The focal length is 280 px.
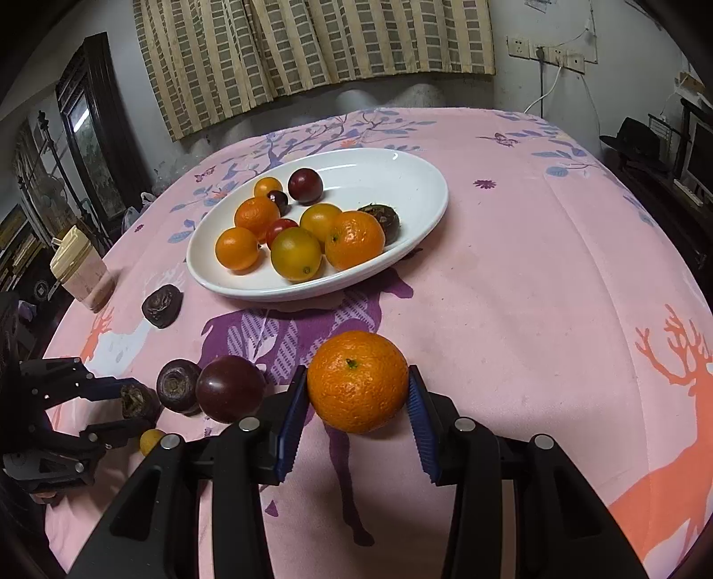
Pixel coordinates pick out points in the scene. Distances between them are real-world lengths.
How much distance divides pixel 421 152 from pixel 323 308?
294 mm

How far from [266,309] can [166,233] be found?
316 mm

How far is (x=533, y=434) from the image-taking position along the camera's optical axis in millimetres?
106

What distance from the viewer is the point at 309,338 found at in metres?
0.17

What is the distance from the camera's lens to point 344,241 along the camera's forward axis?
0.17 m

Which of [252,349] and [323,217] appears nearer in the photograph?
[252,349]

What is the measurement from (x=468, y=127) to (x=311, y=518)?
0.58 meters

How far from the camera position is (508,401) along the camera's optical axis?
121 mm

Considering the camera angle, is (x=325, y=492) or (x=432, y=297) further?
(x=432, y=297)

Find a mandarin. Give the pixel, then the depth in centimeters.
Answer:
[358,382], 9.9 centimeters

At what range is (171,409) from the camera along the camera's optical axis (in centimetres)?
14.2

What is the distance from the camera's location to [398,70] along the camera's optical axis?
694 mm

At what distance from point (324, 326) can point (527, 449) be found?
14.1 centimetres

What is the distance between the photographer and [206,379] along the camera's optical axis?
0.425 ft

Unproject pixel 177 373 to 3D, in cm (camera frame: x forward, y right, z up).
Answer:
(14.9, -11.9, -4.6)

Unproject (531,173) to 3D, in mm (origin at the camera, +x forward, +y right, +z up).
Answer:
(255, 209, 156)

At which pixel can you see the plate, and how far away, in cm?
(419,178), 25.8 cm

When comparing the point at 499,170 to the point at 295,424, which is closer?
the point at 295,424

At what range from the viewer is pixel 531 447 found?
0.06 meters
